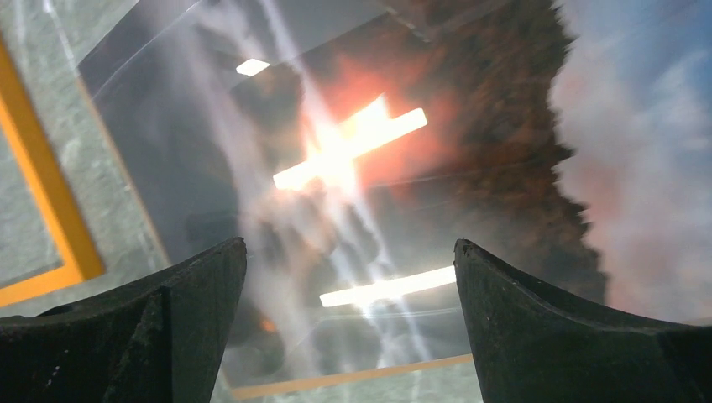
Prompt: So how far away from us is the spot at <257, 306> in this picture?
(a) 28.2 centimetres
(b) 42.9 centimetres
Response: (a)

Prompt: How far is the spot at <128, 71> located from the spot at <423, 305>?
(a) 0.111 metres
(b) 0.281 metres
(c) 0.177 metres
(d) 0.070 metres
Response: (b)

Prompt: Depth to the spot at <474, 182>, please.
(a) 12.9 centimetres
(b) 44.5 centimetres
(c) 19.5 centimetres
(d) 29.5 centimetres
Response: (c)

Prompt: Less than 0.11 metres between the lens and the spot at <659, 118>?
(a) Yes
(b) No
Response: (b)

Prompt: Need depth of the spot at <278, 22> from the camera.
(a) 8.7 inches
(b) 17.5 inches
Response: (a)

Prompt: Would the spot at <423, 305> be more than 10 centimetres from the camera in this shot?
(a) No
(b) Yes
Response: (b)

